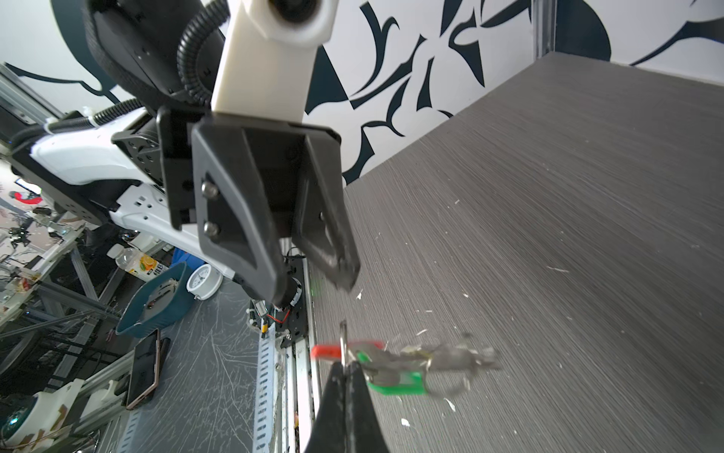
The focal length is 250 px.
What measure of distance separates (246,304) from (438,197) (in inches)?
19.09

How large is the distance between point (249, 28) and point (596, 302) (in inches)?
16.21

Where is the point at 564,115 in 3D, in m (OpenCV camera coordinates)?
(0.405, -0.196, 0.467)

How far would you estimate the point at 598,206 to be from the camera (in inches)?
13.81

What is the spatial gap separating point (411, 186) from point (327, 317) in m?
0.314

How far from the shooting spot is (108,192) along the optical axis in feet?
1.204

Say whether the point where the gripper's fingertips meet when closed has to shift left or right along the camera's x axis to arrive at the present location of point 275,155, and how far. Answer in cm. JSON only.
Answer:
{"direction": "left", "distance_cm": 3.7}

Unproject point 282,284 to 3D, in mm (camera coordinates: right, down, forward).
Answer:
(-23, 18, 91)

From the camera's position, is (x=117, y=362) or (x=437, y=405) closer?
(x=437, y=405)

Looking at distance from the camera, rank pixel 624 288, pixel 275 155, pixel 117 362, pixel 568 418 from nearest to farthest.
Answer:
pixel 275 155 < pixel 568 418 < pixel 624 288 < pixel 117 362

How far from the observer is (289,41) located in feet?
0.372

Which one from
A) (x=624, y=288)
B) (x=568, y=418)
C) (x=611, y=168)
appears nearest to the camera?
(x=568, y=418)

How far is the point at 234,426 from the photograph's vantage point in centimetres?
42.9

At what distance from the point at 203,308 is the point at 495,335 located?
0.681 meters

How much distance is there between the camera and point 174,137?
0.418 feet

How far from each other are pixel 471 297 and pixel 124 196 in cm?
53.3

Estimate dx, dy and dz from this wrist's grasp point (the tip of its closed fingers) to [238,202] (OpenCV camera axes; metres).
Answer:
(-0.042, -0.060, 0.008)

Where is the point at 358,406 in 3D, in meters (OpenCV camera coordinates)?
(0.004, 0.046, 0.070)

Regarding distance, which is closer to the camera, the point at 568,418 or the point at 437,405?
the point at 568,418

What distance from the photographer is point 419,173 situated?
0.574 meters

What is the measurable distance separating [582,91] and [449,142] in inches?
9.50

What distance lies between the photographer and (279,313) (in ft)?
1.673

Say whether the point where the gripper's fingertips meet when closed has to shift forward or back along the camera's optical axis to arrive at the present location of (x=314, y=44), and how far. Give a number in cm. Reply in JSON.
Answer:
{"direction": "forward", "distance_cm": 2.3}

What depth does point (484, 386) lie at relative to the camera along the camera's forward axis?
0.299 metres

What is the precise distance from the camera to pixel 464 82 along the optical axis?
26.00 inches

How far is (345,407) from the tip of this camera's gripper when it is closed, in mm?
24

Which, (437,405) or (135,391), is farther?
(135,391)
